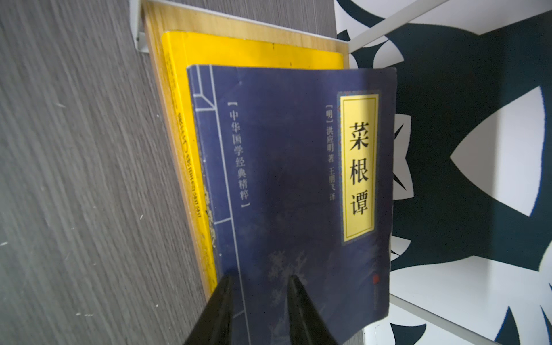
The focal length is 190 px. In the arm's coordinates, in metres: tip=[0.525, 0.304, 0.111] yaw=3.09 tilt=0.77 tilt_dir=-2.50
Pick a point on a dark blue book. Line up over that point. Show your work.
Dark blue book: at (294, 131)
Spot straight below the gripper: (249, 275)
Error right in the picture ≈ 0.023 m
Error up in the picture ≈ 0.073 m
Picture right, in the arm's axes = (cos(yaw), sin(yaw)) = (cos(3.09), sin(3.09)) = (-0.999, 0.052)
Picture up, in the arm's axes = (-sin(yaw), cos(yaw)) = (-0.052, -0.999)
Move = error right · picture right + error up · picture up = 0.023 · (-0.999, 0.052) + 0.073 · (-0.052, -0.999) = (-0.027, -0.072) m
New position = tip + move = (0.525, 0.304) + (-0.027, -0.072) = (0.498, 0.232) m
Distance to move = √((-0.027)² + (-0.072)²) = 0.077 m
Already lined up (within 0.02 m)? 0.077 ≥ 0.02, so no
